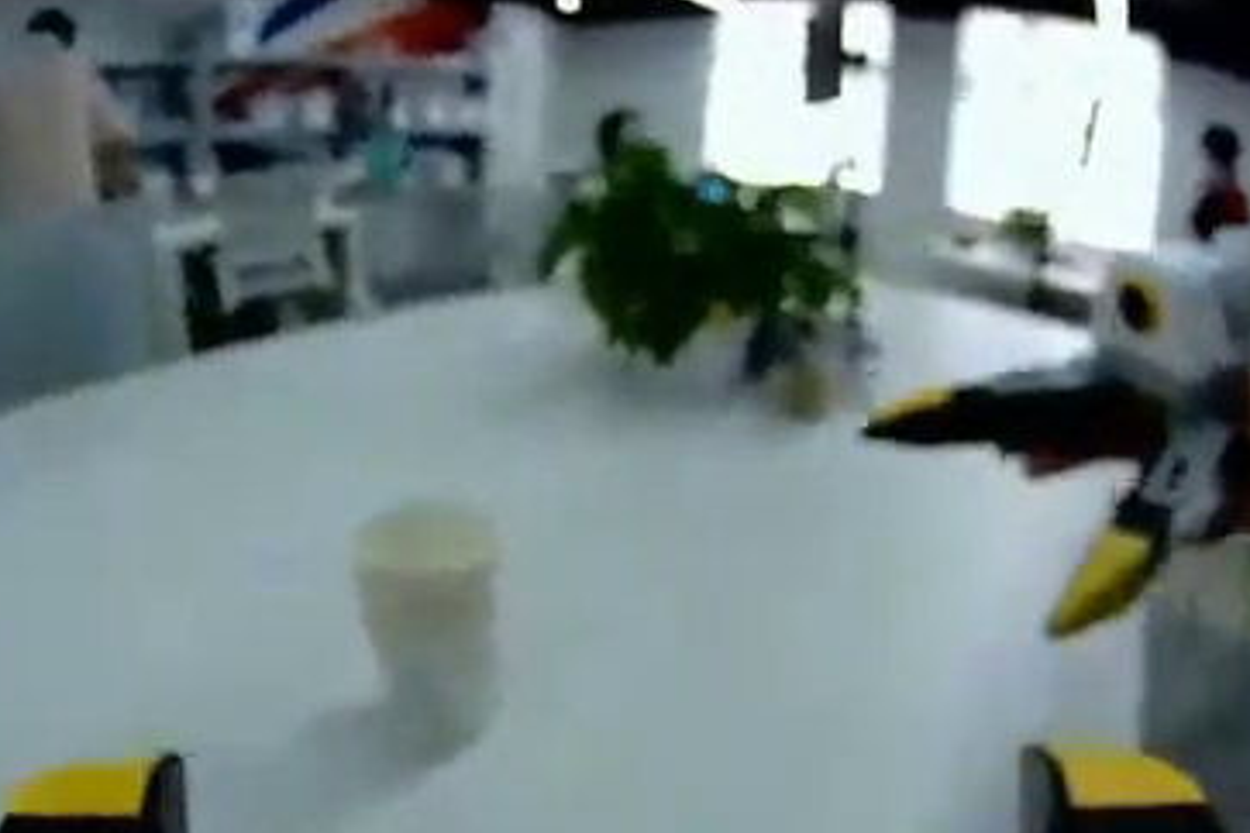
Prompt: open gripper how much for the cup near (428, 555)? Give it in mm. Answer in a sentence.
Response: Measured across, the cup near (428, 555) comes to 63 millimeters.

